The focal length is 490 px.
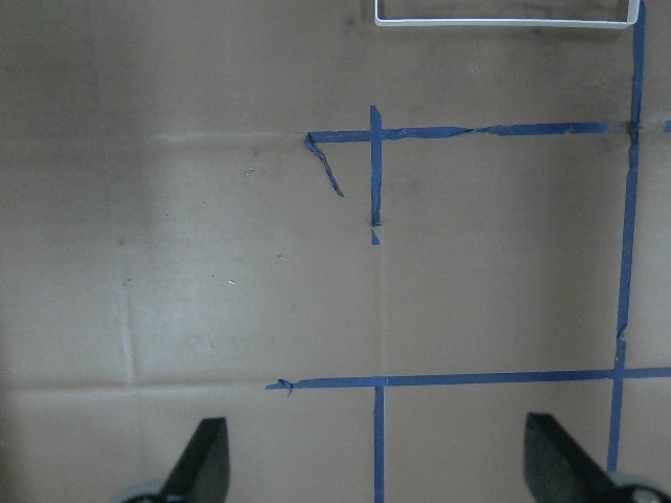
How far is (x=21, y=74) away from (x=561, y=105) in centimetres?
49.3

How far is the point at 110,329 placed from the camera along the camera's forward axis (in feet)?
1.576

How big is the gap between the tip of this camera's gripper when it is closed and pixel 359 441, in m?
0.366

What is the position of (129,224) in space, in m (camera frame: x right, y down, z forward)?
(-0.198, -0.025, 0.463)

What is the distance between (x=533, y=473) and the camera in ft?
0.457

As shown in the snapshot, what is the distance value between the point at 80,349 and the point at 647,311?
561 millimetres

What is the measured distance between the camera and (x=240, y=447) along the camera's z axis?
50.1 centimetres

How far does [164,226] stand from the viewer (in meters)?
0.464

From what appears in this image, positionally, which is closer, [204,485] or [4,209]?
[204,485]

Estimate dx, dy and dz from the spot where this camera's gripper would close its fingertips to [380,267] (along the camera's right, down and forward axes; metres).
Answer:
(0.029, -0.042, 0.310)

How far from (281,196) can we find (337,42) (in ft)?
0.482

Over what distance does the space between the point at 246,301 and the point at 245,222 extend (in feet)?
0.253

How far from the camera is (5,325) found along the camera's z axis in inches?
18.89

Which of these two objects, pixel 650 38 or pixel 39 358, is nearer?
pixel 650 38

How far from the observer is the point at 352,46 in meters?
0.437

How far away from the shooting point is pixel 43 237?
1.526 feet

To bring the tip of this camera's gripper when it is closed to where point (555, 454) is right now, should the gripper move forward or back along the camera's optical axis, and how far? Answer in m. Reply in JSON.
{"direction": "back", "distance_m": 0.036}

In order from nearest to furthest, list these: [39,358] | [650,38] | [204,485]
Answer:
1. [204,485]
2. [650,38]
3. [39,358]

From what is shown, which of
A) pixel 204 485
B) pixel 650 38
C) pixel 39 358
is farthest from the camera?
pixel 39 358

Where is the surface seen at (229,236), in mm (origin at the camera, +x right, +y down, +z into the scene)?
(-104, -15, 465)

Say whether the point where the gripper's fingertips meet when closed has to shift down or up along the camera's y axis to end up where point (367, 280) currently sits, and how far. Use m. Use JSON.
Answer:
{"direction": "up", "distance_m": 0.030}

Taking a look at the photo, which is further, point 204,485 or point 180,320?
point 180,320

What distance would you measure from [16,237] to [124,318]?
12.7 cm

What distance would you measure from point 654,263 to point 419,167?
9.70 inches

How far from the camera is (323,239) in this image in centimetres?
46.5

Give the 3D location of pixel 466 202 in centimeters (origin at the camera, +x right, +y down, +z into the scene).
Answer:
(12.1, -4.6, 45.9)

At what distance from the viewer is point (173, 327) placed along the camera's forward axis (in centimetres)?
48.0
